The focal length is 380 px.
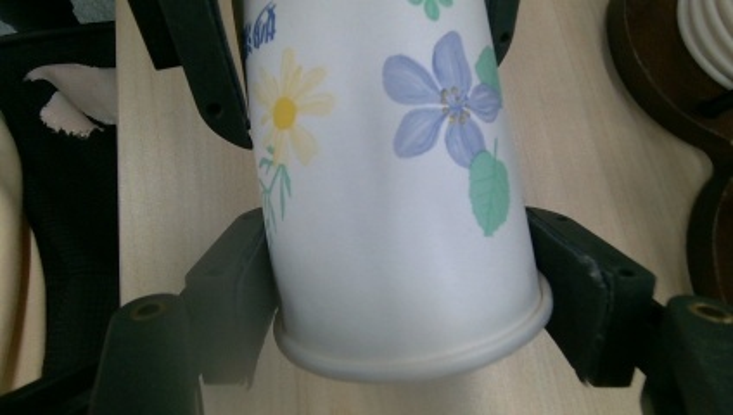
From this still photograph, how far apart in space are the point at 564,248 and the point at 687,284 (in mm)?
113

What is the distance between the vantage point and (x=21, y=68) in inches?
9.79

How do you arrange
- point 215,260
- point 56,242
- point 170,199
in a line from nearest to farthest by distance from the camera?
point 215,260
point 170,199
point 56,242

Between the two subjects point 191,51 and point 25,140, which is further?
point 25,140

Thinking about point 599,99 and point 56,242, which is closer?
point 599,99

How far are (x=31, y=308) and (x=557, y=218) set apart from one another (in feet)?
0.70

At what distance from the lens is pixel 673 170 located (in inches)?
5.93

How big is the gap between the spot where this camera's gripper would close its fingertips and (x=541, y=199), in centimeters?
6.9

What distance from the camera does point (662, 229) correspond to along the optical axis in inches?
5.71

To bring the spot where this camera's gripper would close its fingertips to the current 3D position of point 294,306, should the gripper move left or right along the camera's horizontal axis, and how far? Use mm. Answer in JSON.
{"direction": "left", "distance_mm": 20}

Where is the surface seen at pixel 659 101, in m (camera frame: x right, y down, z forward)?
(0.117, -0.042, 0.148)

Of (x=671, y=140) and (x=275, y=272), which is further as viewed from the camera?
(x=671, y=140)

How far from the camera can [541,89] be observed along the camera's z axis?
0.16 meters

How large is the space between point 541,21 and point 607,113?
49 millimetres

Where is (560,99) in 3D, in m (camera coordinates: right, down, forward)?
(0.081, -0.045, 0.156)

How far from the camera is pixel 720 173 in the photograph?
0.15 metres

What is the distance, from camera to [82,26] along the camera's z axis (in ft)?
1.03

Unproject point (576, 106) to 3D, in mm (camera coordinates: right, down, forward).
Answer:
(88, -42, 155)

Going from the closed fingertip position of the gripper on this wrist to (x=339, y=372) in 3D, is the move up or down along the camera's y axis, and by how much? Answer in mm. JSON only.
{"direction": "down", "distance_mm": 18}

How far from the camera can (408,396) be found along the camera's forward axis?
13.0 cm

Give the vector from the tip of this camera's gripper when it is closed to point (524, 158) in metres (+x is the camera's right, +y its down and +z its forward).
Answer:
(0.055, -0.026, 0.037)

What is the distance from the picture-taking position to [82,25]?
12.38 inches

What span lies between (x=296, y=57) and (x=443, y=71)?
22 millimetres

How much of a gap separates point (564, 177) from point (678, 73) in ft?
0.20

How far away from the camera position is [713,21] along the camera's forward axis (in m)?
0.14

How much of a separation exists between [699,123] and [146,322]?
0.623ft

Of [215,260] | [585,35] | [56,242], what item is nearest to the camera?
[215,260]
